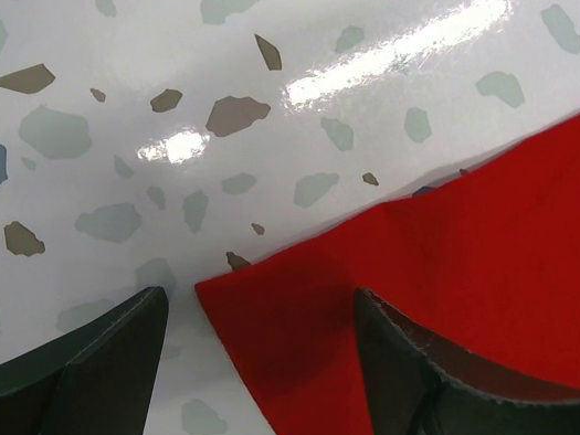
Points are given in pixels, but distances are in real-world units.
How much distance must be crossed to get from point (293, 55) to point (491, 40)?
0.067 metres

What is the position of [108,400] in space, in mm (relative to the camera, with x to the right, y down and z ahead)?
(-41, 41, 95)

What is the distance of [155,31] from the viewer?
0.133 metres

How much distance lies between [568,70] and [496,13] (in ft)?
0.109

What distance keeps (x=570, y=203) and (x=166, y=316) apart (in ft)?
0.498

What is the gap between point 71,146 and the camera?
137mm

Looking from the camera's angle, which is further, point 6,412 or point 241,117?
point 241,117

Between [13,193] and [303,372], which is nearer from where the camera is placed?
[13,193]

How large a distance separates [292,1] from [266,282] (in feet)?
0.305

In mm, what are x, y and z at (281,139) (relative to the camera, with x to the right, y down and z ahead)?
(-3, -26, 144)

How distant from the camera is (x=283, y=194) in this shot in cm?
14.8

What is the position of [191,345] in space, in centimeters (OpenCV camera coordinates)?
(-3.6, 4.7, 15.6)

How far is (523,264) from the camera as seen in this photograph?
162mm

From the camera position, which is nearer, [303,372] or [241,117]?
[241,117]

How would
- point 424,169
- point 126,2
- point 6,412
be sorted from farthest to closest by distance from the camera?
point 424,169 > point 126,2 > point 6,412

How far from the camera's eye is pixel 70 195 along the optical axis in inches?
5.51

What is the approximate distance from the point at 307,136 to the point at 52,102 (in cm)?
8.2

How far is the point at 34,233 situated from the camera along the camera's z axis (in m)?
0.141

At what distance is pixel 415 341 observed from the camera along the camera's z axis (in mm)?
94

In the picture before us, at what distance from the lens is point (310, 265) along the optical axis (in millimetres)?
154

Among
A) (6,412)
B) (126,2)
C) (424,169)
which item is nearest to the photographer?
(6,412)

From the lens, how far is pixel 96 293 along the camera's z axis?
0.148 meters

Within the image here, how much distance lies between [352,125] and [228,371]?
0.100 meters
